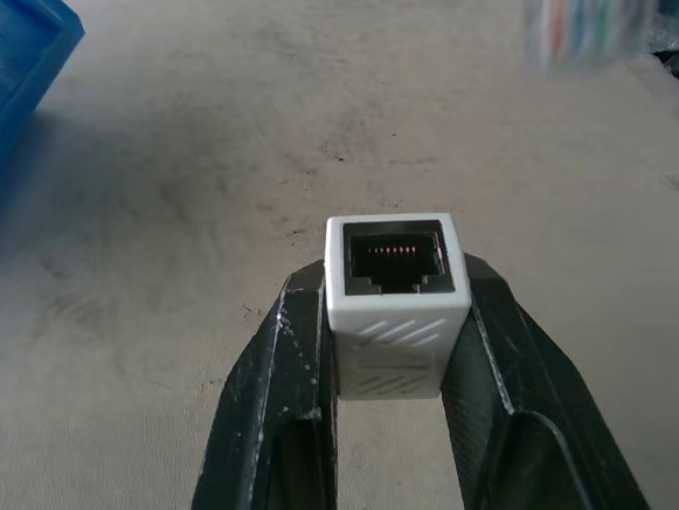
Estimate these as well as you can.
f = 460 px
Prompt: What depth would a depth sensor at the camera report for pixel (407, 250) in inches? Round it. Format: JSON
Response: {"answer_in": 3}

Prompt: Give a pixel on the white coupler, and its distance along the optical axis in inches. Format: JSON
Response: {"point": [395, 301], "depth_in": 3}

